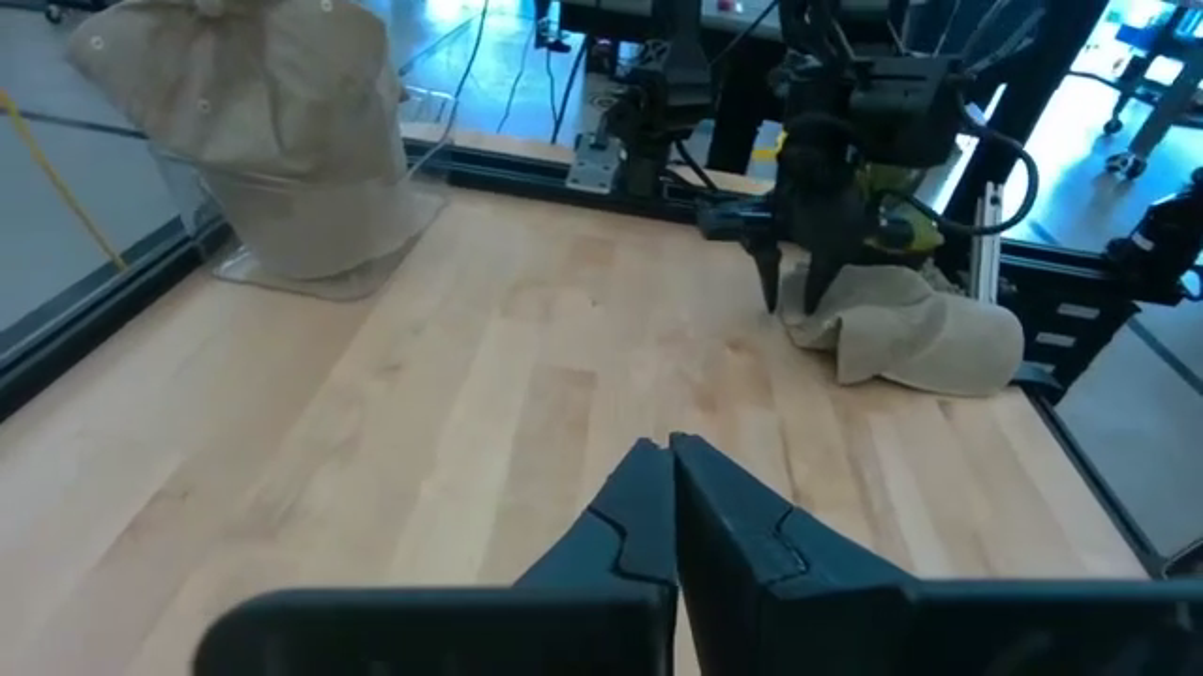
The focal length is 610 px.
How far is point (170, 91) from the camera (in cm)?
40.8
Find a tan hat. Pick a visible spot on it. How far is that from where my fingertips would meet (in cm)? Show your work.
Where the fingertips would meet: at (662, 450), depth ≈ 11.0 cm
Tan hat: at (921, 337), depth ≈ 50.4 cm
Forward = object depth - fingertip depth = 50.4 - 11.0 = 39.4 cm
Right of the fingertips ≈ 25.2 cm
Down from the fingertips ≈ -2.5 cm
Distance = √(forward² + right² + down²) = √(39.4² + 25.2² + (-2.5)²) = 46.8 cm
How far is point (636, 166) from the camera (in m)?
0.685
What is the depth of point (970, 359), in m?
0.516
